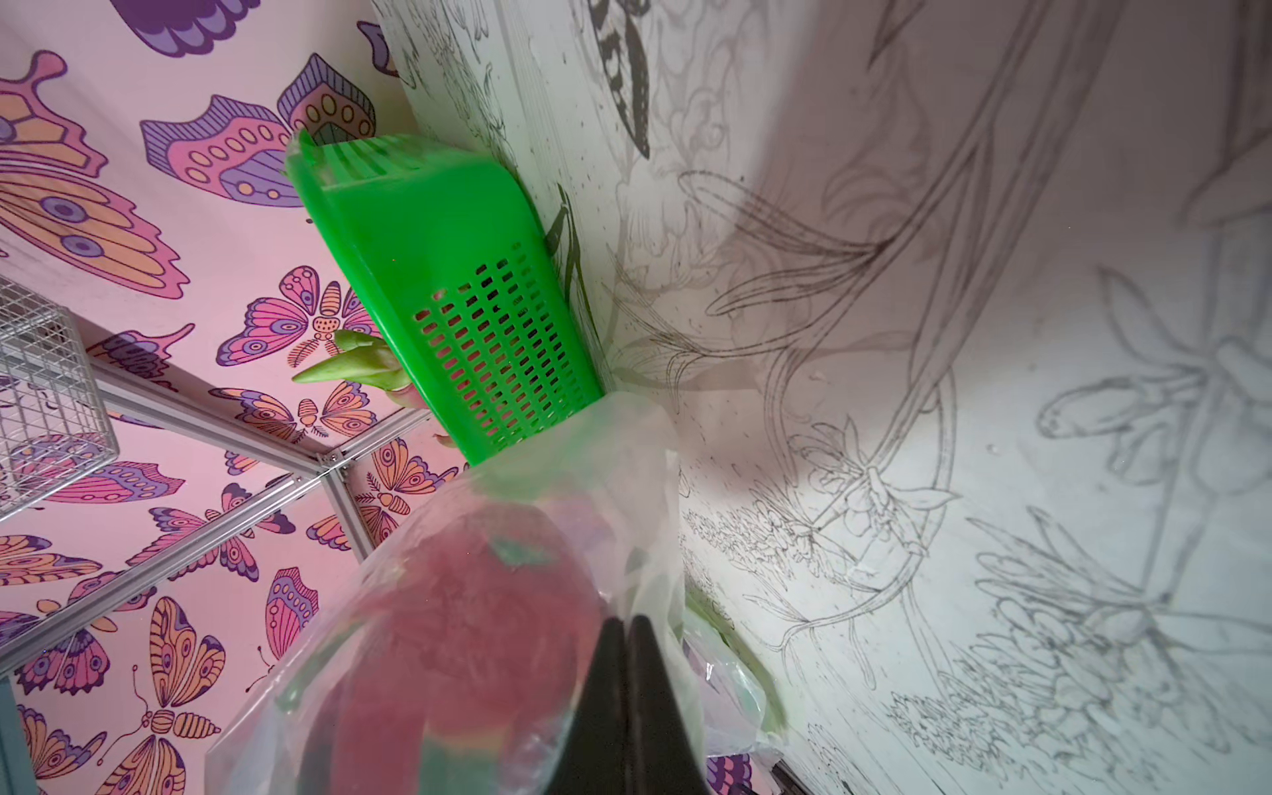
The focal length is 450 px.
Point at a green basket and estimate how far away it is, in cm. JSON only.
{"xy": [426, 219], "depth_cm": 21.6}
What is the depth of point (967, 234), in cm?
7.3
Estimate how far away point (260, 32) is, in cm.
34.6
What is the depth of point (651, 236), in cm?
15.9
